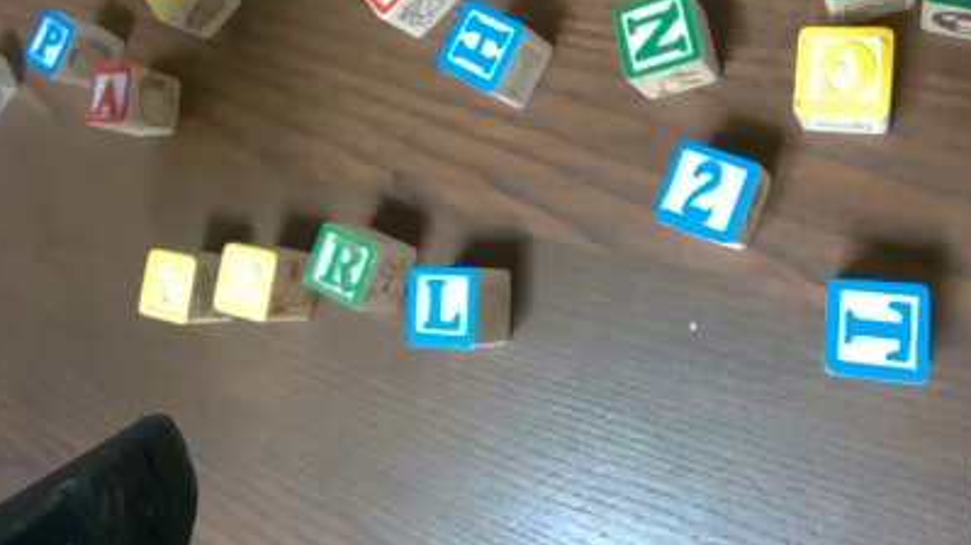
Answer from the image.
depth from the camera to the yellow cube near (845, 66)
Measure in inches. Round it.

The yellow cube near (845, 66) sits about 10 in away.

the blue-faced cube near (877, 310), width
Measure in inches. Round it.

Around 1 in, I'd say.

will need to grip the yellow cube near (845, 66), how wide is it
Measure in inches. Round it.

1 in or so.

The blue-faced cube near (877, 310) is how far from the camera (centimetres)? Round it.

It's about 25 cm away.

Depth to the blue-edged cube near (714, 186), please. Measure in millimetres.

270 mm, roughly.

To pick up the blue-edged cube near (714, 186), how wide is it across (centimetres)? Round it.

Maybe 3 cm.

